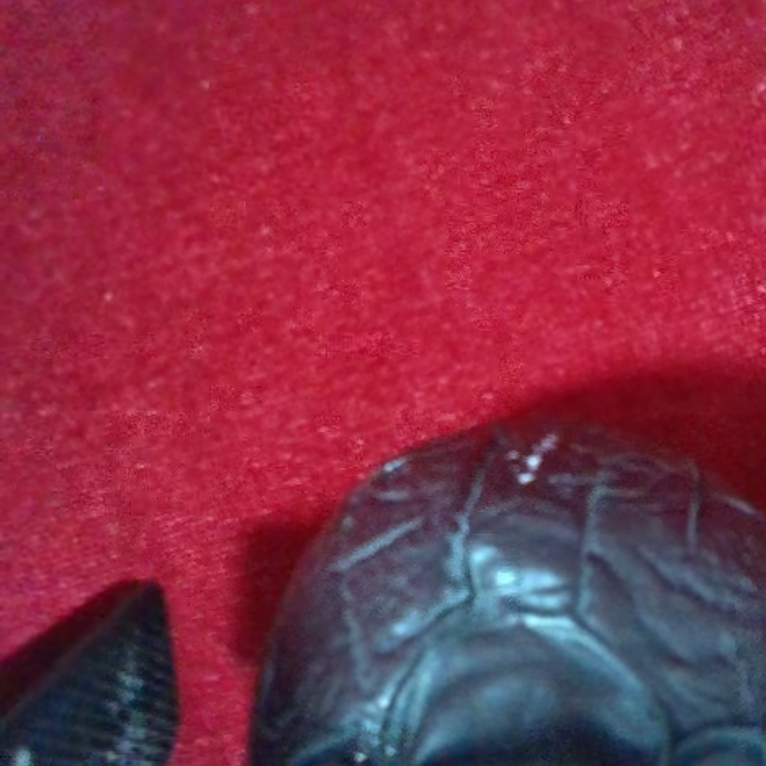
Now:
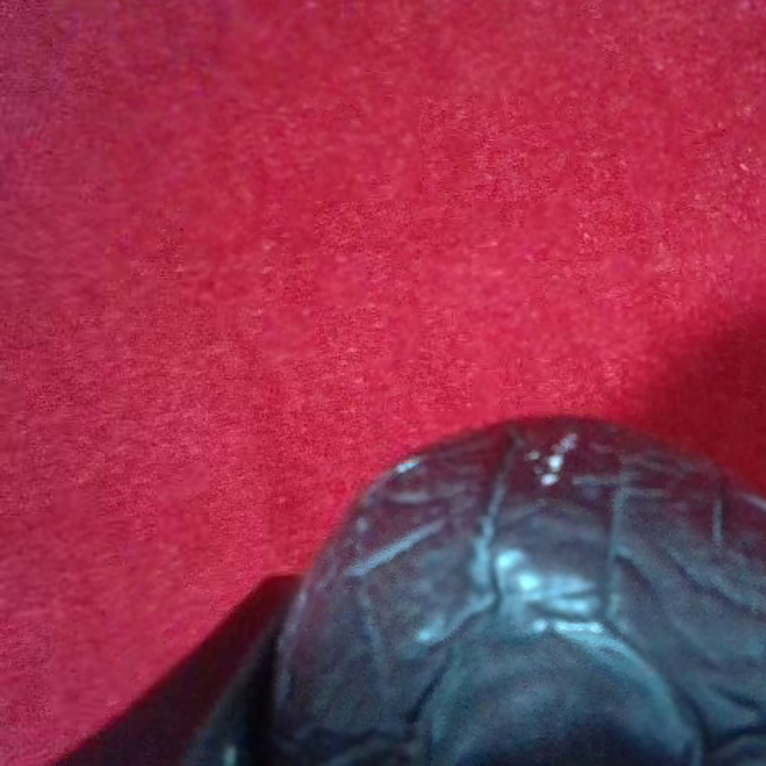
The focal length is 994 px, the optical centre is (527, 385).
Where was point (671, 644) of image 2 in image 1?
moved
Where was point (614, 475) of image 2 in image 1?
moved
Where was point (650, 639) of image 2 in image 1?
moved
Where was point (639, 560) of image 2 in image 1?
moved
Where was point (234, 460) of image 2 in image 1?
hidden
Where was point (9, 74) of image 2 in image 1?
out of view
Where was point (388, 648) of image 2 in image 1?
moved
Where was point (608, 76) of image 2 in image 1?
[587, 175]
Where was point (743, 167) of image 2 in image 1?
[760, 289]
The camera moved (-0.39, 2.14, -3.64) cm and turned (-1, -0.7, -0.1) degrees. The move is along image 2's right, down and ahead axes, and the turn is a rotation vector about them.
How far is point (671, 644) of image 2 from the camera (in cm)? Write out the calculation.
In image 1: it moved, so can't triangulate
Estimated depth ≈ 8.4 cm
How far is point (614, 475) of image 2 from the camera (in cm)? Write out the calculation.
In image 1: it moved, so can't triangulate
Estimated depth ≈ 9.2 cm
